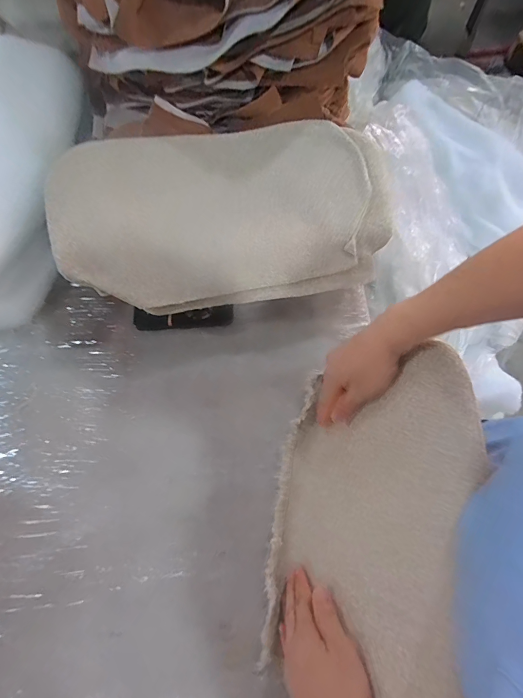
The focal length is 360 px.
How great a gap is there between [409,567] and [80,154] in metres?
0.66

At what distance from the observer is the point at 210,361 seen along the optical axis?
585mm

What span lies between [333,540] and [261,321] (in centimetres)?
33.3

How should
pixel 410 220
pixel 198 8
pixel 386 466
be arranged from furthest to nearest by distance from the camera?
1. pixel 410 220
2. pixel 198 8
3. pixel 386 466

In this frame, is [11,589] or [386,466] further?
[11,589]

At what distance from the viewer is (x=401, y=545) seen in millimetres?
375

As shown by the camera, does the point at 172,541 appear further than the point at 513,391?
No

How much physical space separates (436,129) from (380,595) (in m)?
1.11

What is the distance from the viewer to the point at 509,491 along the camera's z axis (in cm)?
27.9

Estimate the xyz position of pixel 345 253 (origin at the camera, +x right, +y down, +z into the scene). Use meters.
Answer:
(0.124, -0.140, 0.527)

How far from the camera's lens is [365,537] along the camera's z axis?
16.17 inches

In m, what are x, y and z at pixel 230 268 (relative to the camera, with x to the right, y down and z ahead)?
(-0.045, -0.116, 0.518)

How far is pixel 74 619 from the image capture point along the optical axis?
470 millimetres

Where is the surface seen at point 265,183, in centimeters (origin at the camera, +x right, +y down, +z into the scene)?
(0.6, -25.6, 55.5)

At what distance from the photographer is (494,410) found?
868 mm

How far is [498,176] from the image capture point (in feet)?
3.03

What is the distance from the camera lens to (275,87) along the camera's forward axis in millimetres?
560

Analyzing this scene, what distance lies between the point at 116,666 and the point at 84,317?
491 mm

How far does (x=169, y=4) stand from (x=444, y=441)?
2.110 ft

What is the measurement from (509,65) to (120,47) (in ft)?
7.04

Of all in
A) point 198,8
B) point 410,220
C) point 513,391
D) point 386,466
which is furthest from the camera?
point 513,391

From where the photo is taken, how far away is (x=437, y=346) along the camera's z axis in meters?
0.42
